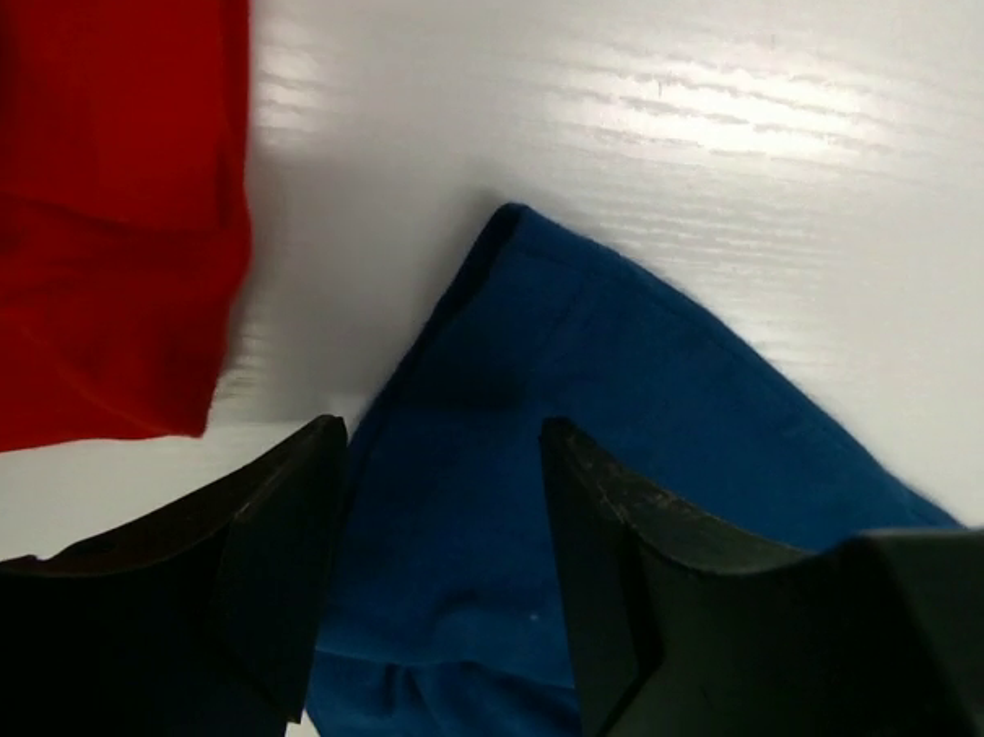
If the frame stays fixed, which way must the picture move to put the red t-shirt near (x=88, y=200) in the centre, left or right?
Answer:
right
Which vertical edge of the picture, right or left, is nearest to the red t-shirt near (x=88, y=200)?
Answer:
left
